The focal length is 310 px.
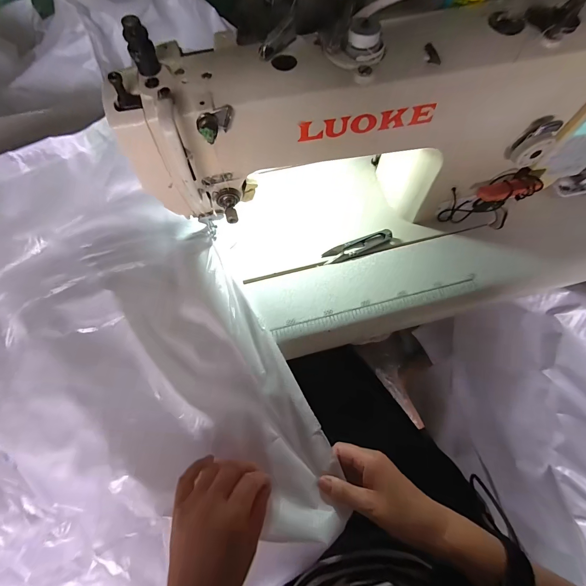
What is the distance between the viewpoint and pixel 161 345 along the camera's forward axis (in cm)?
37.7

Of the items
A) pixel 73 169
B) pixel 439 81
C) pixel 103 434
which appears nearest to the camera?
pixel 439 81

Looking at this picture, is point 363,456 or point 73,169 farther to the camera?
point 73,169

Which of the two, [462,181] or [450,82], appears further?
[462,181]

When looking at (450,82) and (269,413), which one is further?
(269,413)

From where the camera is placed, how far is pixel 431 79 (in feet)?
0.873

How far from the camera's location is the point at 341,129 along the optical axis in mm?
283

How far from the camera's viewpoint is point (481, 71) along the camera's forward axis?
0.266m

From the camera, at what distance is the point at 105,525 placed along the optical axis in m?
0.311

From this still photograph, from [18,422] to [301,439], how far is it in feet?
0.997

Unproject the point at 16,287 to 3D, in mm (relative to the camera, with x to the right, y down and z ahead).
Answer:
(-358, -7, 406)

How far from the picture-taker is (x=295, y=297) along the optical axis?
0.418m

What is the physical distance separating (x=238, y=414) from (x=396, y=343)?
93.7 centimetres

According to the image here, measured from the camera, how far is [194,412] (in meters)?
0.365

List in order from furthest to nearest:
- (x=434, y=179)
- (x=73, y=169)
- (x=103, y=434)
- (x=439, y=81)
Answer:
(x=73, y=169) → (x=434, y=179) → (x=103, y=434) → (x=439, y=81)

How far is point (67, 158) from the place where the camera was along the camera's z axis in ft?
1.417

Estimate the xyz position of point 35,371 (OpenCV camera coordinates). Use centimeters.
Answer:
(-28.8, 8.8, 35.0)

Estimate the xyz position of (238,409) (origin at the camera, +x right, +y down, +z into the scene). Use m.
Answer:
(-0.065, 0.137, 0.370)

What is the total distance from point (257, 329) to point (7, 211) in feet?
1.145

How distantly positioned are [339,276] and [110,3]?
0.863m

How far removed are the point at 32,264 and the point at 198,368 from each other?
26.9 centimetres

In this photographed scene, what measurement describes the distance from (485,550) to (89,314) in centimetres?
48.2

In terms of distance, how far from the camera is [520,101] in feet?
1.001
